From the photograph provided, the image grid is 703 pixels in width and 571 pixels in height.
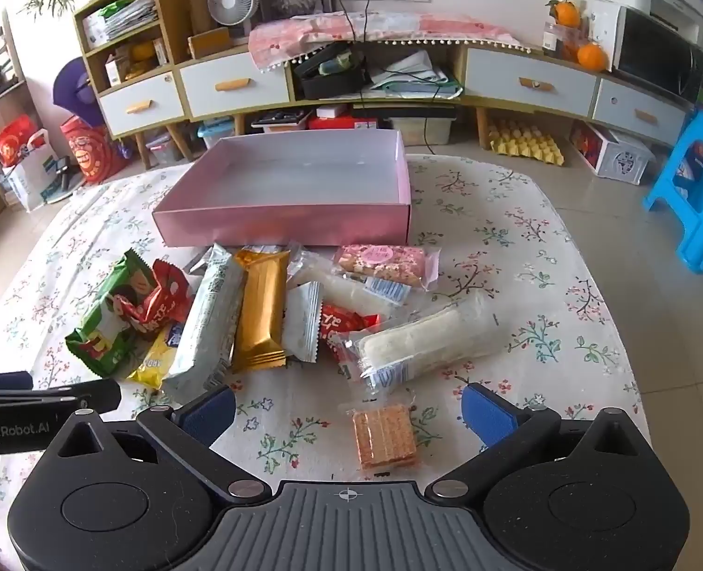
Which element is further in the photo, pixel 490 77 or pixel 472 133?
pixel 472 133

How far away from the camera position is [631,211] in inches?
35.09

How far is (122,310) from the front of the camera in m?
0.25

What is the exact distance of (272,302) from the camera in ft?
0.79

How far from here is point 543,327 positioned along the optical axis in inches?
10.23

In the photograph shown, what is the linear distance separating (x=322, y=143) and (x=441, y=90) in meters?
0.69

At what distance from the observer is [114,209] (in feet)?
1.40

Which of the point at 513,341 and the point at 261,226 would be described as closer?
the point at 513,341

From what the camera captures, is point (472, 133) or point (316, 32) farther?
point (472, 133)

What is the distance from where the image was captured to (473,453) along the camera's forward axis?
0.20 m

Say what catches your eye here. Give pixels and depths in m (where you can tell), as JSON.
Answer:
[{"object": "long white pack", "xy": [207, 317], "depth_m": 0.222}, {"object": "counter", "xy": [512, 271], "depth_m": 0.306}, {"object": "pink box", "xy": [284, 224], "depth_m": 0.306}, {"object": "pink nougat bar", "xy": [382, 259], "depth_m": 0.284}, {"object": "gold bar", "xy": [260, 310], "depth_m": 0.240}, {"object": "clear-wrapped white roll", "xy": [423, 338]}]

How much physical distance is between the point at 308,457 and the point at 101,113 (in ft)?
5.02

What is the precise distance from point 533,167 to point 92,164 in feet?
5.87

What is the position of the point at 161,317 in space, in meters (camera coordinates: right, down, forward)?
(-0.155, 0.025, 0.255)

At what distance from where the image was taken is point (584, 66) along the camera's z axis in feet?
2.53

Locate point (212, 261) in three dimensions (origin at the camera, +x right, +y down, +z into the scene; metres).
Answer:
(-0.112, -0.020, 0.265)

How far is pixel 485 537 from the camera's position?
42 mm

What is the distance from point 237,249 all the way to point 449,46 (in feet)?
3.43
